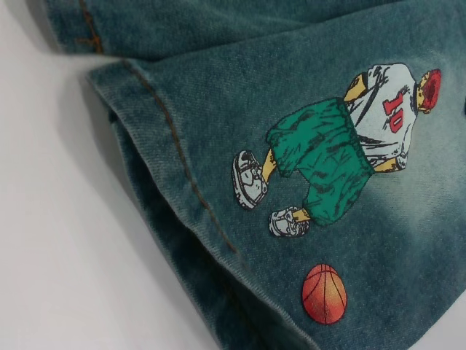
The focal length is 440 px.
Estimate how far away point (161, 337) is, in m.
0.164
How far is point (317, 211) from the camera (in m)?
0.216
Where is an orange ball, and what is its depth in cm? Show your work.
Location: (324, 294)
Endpoints: (324, 264), (324, 324)
Span in pixels = 324 - 264 = 60 px
Physical span: about 2.7 cm
Distance = focal length * physical span / span in pixels = 440 * 2.7 / 60 = 19.8 cm
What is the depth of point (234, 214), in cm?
18.9
